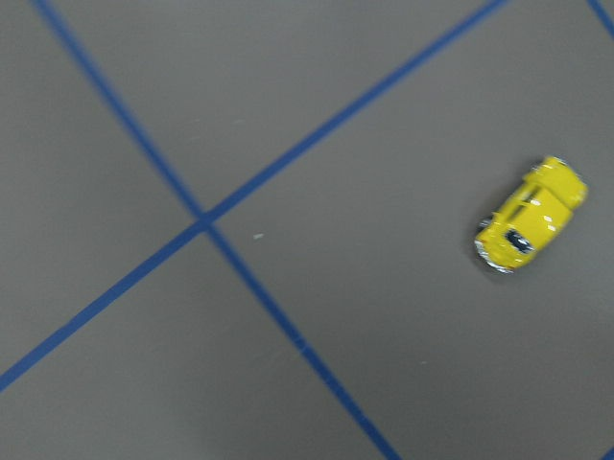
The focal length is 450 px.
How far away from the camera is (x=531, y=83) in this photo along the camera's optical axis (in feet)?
1.34

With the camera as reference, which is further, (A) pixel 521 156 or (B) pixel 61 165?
(A) pixel 521 156

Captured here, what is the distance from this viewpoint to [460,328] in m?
0.40

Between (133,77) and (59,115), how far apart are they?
0.07 metres

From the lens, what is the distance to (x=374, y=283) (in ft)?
1.29

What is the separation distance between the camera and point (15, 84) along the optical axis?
37.0 cm

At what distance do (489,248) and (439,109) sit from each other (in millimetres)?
132

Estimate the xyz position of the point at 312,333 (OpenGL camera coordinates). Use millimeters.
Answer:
(5, -88, -388)

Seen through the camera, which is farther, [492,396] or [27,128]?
[492,396]

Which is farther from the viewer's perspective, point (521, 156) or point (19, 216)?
point (521, 156)

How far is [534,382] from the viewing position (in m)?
0.41

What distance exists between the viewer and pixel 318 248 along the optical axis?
0.39 meters

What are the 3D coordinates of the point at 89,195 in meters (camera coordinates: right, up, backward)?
(-0.182, 0.031, -0.372)

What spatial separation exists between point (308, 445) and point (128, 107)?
0.33 meters

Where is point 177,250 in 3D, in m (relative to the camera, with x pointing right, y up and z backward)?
(-0.111, -0.016, -0.380)

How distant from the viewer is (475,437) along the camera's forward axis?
0.40 meters

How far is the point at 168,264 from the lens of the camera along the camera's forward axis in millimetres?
378

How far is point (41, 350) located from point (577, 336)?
0.47 meters

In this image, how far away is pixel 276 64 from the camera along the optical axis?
0.39 metres

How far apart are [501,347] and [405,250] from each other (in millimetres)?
125

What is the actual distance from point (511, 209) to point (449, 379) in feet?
0.53
